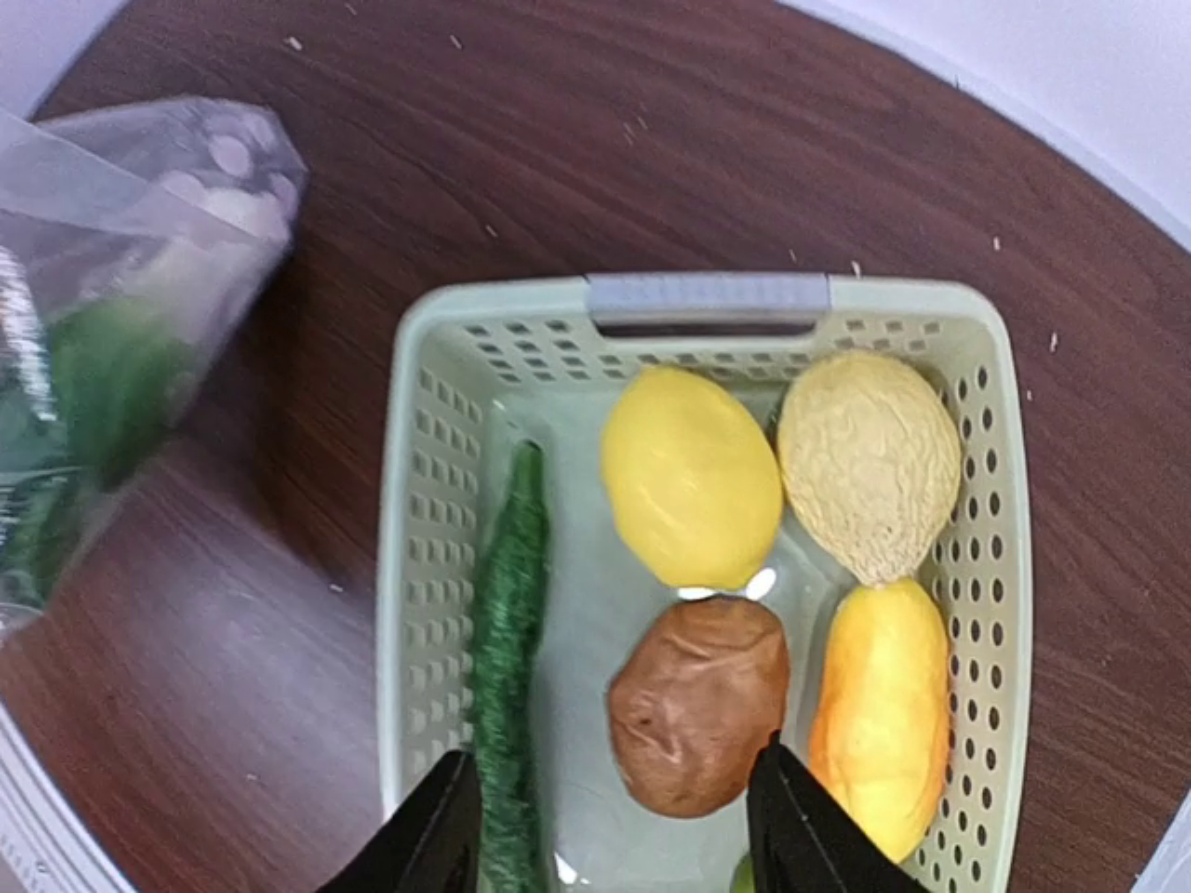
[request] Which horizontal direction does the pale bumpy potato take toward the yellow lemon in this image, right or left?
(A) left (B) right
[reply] A
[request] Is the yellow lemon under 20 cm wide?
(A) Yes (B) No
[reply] A
